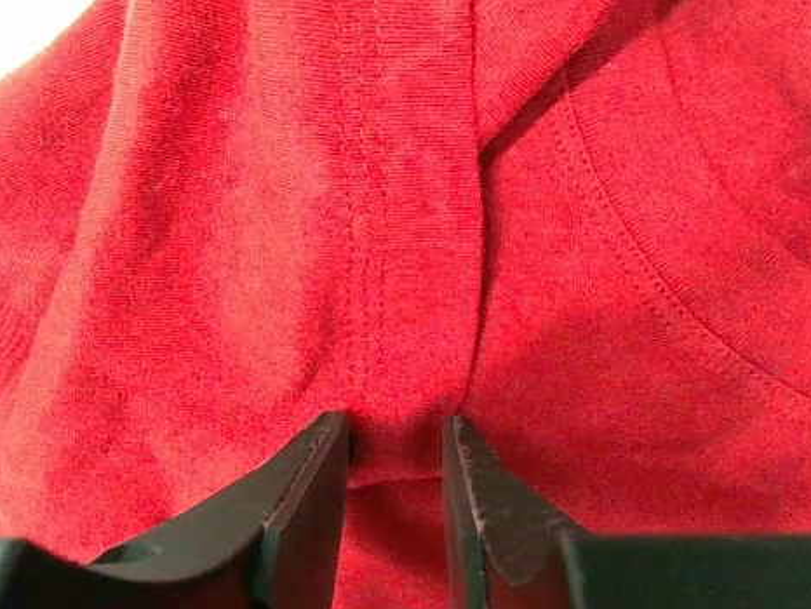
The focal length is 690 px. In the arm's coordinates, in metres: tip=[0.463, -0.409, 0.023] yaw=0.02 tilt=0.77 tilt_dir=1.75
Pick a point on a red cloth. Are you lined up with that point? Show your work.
Red cloth: pixel (609, 194)
Going straight down, the gripper lands at: (392, 429)
Gap right in the picture: about 0.044 m
Gap up in the picture: about 0.049 m
Picture right, in the arm's axes = (cos(yaw), sin(yaw)) = (cos(0.02), sin(0.02)) = (1.000, 0.020)
Picture up, in the arm's axes = (-sin(yaw), cos(yaw)) = (-0.020, 1.000)
Move = gap right * picture right + gap up * picture up = 0.044 * (1.000, 0.020) + 0.049 * (-0.020, 1.000) = (0.043, 0.050) m
Target = tip + move = (0.463, -0.409) + (0.043, 0.050) = (0.506, -0.359) m
Distance to move = sqrt(0.043^2 + 0.050^2) = 0.066 m
Lined up (within 0.02 m)? 0.066 >= 0.02, so no
